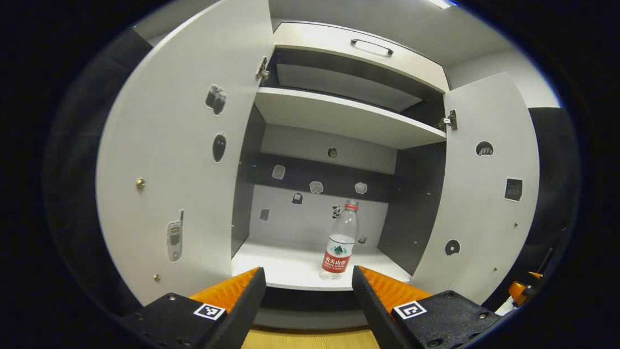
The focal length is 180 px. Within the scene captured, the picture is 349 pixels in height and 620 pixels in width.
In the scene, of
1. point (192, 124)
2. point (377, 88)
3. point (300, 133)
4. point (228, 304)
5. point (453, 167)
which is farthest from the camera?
point (300, 133)

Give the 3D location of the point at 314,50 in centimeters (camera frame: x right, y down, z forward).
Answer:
(1.1, -33.6, 32.6)

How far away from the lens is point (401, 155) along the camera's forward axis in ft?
1.95

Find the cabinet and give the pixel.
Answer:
(352, 119)

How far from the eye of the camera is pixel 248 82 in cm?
25.8

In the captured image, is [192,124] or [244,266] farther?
[244,266]

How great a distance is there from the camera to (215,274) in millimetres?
222

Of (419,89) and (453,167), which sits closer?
(453,167)

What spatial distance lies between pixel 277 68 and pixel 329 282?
67.6cm

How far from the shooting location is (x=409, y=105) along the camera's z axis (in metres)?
0.53

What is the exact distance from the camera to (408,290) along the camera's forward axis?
0.267 feet

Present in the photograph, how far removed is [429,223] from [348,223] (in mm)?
231

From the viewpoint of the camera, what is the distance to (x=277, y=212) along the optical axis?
0.58 meters

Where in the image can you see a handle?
[374, 44]

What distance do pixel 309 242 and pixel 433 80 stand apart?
724 millimetres

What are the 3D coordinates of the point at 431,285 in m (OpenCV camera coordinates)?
(0.286, 0.288, 0.260)

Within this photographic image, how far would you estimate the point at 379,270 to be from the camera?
1.379 feet

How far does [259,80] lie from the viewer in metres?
0.31

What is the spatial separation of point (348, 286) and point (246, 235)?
378mm
